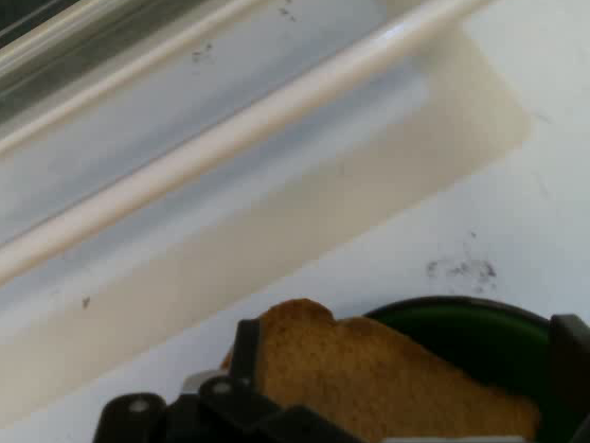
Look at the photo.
**Question:** What's the spatial distance between the spot at (456, 45) and the spot at (511, 369)? Report lengths in cm. Just the number.
**Answer:** 23.0

**Question:** From the camera's viewpoint, is the spot at (296, 1) closer in than the green bowl at (476, 337)? (Y/N)
**Answer:** N

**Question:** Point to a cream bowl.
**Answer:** not in view

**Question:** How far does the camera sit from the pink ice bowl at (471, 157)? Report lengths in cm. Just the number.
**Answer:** not in the image

**Question:** Does the bread at (370, 378) or the spot at (561, 158) sit farther from the camera?
**Answer:** spot at (561, 158)

